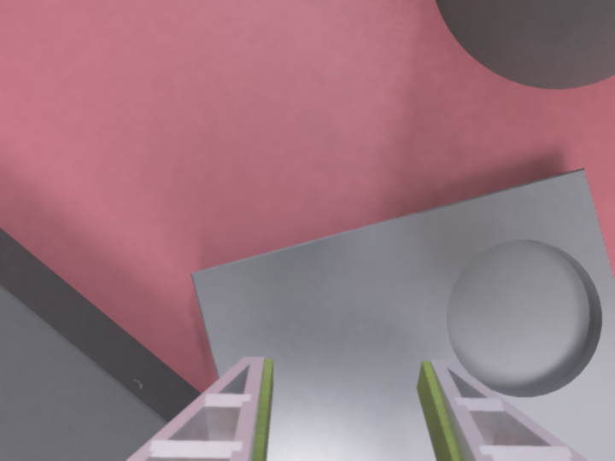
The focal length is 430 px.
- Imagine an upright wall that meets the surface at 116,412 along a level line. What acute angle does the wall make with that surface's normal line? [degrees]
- 0°
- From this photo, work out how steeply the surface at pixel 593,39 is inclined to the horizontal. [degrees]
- 89°
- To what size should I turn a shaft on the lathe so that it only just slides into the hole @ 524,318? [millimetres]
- 43 millimetres
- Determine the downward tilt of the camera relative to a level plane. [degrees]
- 88°
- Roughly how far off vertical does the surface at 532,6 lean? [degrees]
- 1°
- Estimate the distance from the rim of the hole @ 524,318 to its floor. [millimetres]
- 5 millimetres
